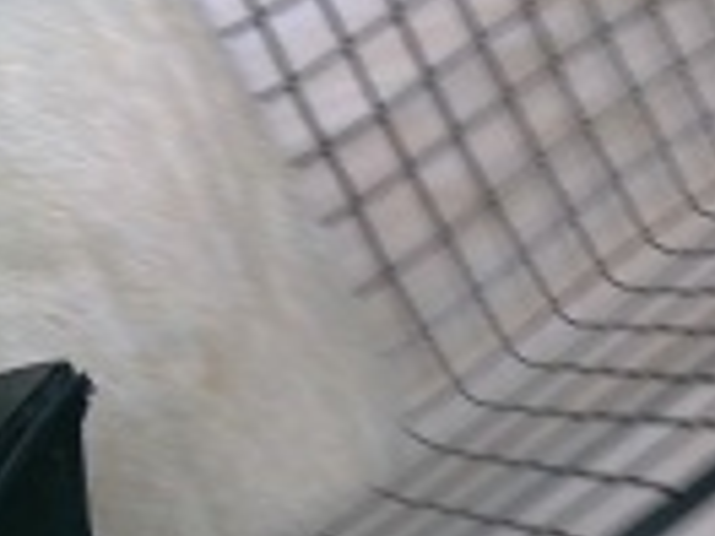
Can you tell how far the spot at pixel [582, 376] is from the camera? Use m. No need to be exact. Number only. 0.23
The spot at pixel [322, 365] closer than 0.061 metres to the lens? no
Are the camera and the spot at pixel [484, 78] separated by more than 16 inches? no
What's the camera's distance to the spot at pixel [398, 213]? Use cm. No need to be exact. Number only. 22
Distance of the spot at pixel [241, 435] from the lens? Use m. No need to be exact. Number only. 0.14
